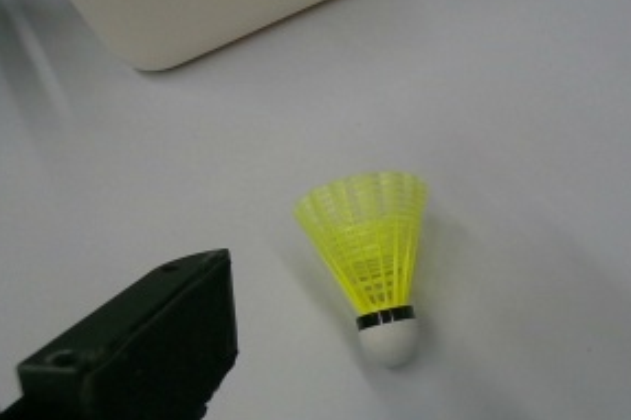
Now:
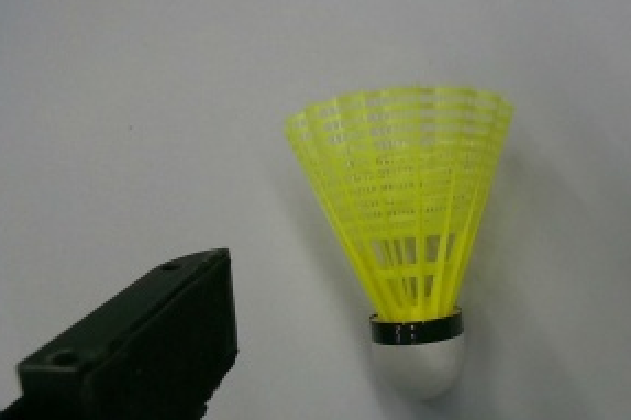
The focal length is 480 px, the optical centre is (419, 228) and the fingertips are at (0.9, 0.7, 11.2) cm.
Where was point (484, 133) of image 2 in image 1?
[409, 196]
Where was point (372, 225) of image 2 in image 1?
[353, 254]
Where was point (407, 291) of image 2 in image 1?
[377, 293]
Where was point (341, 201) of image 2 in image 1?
[333, 243]
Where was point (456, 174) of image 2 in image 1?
[397, 220]
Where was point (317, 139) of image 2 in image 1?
[317, 210]
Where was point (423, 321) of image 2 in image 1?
[389, 309]
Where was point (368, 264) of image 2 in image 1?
[352, 280]
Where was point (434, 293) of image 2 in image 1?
[393, 292]
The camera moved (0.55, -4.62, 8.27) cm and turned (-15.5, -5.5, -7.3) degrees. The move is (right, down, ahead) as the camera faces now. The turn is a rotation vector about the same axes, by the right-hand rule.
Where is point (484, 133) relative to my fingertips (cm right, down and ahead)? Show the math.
In image 1: (409, 196)
Lens distortion: small
Without the rotation = (409, 196) rotated by (15.5, 5.5, 7.3) degrees = (469, 62)
Parallax in y = 62 - 133 = -71 px
Pixels from centre = 62 - 228 = -166 px
Depth = (focal length * move down - pixels from centre * move ahead) / parallax = (480 * (-4.62) - (-166) * 8.27) / (-71) = (-2217.6 - (-1372.82)) / (-71) = -844.78 / (-71) = 11.9 cm
Right of the camera = (x - centre x) * depth / focal length = (484 - 419) * 11.9 / 480 = 1.6 cm
Down from the camera = (y - centre y) * depth / focal length = (133 - 228) * 11.9 / 480 = -2.4 cm
From the fingertips = (right, down, depth) - fingertips = (1.6, -2.4, 11.9) - (0.9, 0.7, 11.2) = (0.7, -3.1, 0.7) cm
Between the fingers? no
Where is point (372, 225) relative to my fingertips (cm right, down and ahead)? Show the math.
In image 1: (353, 254)
Lens distortion: small
Without the rotation = (353, 254) rotated by (15.5, 5.5, 7.3) degrees = (404, 117)
Parallax in y = 117 - 225 = -108 px
Pixels from centre = 117 - 228 = -111 px
Depth = (focal length * move down - pixels from centre * move ahead) / parallax = (480 * (-4.62) - (-111) * 8.27) / (-108) = (-2217.6 - (-917.97)) / (-108) = -1299.63 / (-108) = 12.0 cm
Right of the camera = (x - centre x) * depth / focal length = (372 - 419) * 12.0 / 480 = -1.2 cm
Down from the camera = (y - centre y) * depth / focal length = (225 - 228) * 12.0 / 480 = -0.1 cm
From the fingertips = (right, down, depth) - fingertips = (-1.2, -0.1, 12.0) - (0.9, 0.7, 11.2) = (-2.1, -0.8, 0.8) cm
Between the fingers? maybe
